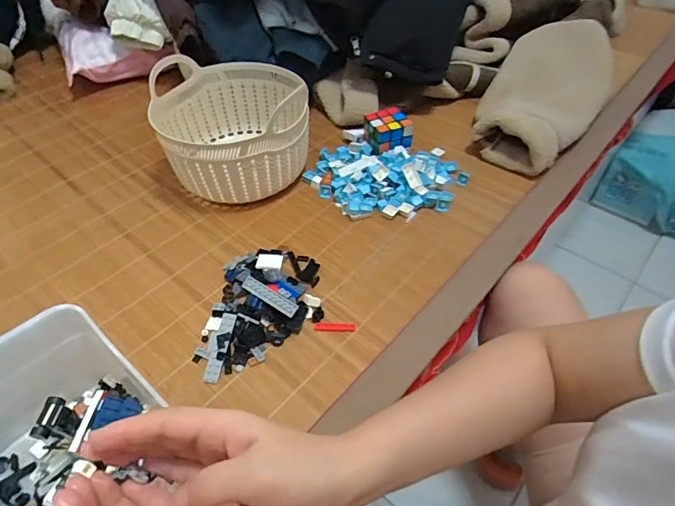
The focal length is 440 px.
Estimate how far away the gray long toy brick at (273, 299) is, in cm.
53.0
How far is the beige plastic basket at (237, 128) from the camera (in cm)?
67.1
